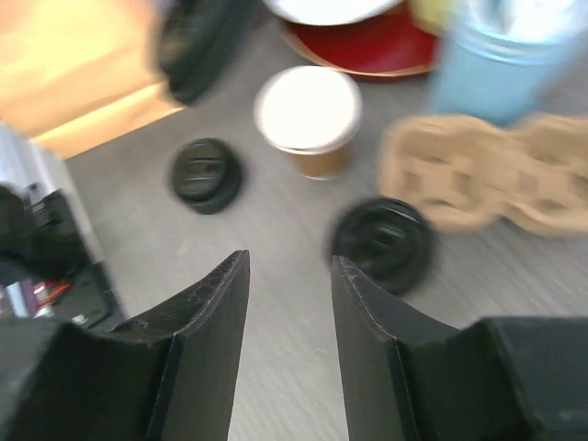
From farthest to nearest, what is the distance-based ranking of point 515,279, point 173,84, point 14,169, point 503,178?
1. point 14,169
2. point 515,279
3. point 503,178
4. point 173,84

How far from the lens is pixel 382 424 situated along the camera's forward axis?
2.80 inches

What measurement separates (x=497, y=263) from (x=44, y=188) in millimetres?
580

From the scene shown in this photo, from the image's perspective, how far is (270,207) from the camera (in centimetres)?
42.4

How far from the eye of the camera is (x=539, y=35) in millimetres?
257

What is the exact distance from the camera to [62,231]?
0.463m

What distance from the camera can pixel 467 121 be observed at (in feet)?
1.072

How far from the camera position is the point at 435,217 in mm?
314

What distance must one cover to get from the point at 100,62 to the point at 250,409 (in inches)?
16.14

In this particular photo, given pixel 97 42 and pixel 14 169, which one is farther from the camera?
pixel 14 169

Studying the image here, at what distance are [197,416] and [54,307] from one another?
0.457 m

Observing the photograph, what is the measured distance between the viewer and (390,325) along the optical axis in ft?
0.246

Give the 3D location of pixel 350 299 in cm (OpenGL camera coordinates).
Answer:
(1.5, -2.1, -9.6)

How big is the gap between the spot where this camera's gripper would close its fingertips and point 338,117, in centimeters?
21.0

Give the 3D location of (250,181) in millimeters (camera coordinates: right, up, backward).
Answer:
(-55, 47, -440)

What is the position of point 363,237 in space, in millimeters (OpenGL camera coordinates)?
(54, -14, -287)

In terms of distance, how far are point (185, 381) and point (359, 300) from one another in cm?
4.8

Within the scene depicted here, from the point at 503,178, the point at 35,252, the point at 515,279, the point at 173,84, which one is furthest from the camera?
the point at 35,252

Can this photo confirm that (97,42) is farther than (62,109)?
No

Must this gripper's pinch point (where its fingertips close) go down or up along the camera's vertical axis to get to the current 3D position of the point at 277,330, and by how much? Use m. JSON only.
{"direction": "down", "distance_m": 0.098}

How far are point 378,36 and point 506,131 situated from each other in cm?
22.5

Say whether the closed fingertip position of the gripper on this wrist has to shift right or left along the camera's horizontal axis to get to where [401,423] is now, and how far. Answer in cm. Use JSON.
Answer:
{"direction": "right", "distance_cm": 2.1}

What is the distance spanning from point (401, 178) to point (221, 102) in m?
0.268

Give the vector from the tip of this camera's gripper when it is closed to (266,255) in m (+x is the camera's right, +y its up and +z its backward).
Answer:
(-0.029, -0.022, -0.257)

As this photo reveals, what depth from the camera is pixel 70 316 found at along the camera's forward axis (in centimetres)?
42.7

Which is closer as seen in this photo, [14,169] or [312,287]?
[312,287]

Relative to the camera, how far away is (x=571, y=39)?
0.881 feet
